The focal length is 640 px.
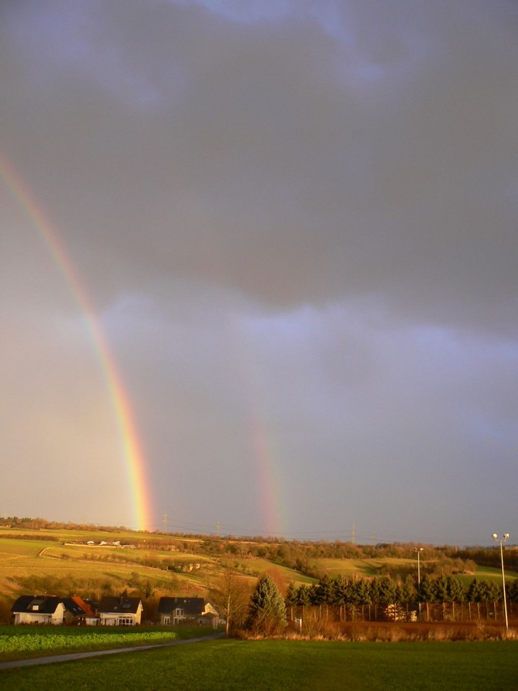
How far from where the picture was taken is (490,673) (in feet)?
87.7

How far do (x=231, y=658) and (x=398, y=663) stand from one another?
902 cm

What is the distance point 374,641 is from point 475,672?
88.4ft

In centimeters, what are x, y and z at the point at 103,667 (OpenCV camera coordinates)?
(-706, 1463, 2902)

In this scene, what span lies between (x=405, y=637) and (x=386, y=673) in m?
28.3

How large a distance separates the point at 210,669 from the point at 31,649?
1744 centimetres

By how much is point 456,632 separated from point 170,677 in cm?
3541

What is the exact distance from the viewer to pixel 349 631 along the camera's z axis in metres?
59.5

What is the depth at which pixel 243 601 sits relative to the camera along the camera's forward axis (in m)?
66.2

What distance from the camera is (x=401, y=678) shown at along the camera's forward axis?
25516 millimetres

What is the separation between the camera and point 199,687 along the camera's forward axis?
21219mm

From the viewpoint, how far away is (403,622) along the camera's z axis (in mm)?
79125

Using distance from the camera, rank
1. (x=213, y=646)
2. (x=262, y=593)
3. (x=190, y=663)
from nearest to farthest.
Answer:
(x=190, y=663) < (x=213, y=646) < (x=262, y=593)

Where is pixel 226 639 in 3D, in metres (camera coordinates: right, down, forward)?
(-2.95, 27.04, 58.66)

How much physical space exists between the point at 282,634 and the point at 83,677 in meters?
37.4

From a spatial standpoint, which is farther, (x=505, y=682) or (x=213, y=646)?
(x=213, y=646)

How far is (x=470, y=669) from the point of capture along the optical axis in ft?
92.7

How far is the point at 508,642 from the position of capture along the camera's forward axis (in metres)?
46.8

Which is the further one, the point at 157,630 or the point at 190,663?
the point at 157,630

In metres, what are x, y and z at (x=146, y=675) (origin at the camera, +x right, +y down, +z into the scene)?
(-4.49, 13.13, 25.38)

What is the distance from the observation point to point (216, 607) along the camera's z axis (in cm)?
7338

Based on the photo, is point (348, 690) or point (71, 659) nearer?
point (348, 690)

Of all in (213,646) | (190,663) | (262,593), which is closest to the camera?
(190,663)
